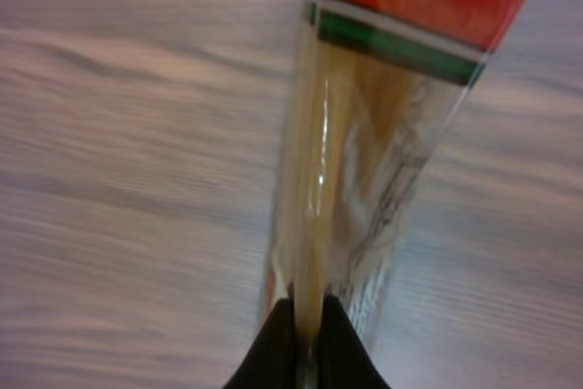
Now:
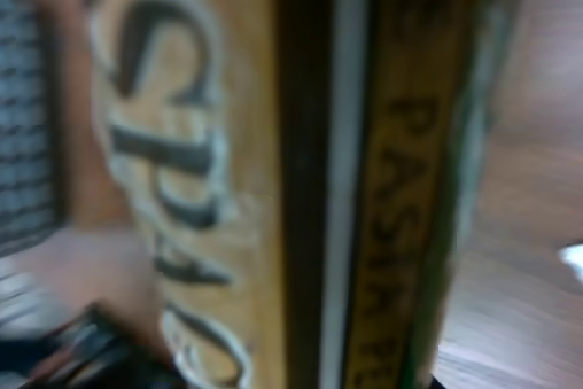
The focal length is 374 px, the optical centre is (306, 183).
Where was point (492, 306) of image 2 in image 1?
[525, 348]
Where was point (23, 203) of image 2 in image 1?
out of view
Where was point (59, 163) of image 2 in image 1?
out of view
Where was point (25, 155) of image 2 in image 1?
out of view
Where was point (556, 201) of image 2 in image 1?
out of view
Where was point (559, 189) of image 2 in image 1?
out of view
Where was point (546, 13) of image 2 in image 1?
out of view
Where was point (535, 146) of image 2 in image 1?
out of view
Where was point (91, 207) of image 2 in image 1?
out of view
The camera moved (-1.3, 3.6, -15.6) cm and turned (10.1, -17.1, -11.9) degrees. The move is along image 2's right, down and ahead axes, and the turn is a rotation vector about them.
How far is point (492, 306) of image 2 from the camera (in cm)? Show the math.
In image 1: (525, 348)
Lens distortion: small
Corrected for the turn = (525, 348) rotated by (-10.1, 17.1, 11.9) degrees = (691, 574)
Parallax in y = 574 − 306 = 268 px
Pixels from centre = 574 − 183 = 391 px
Depth = (focal length × move down − pixels from centre × move ahead) / parallax = (374 × 3.6 − 391 × (-15.6)) / 268 = (1346.4 − (-6099.6)) / 268 = 7446 / 268 = 27.8 cm
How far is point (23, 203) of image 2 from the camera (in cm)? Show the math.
In image 1: out of view, so can't triangulate
Depth by eye ≈ 49.7 cm
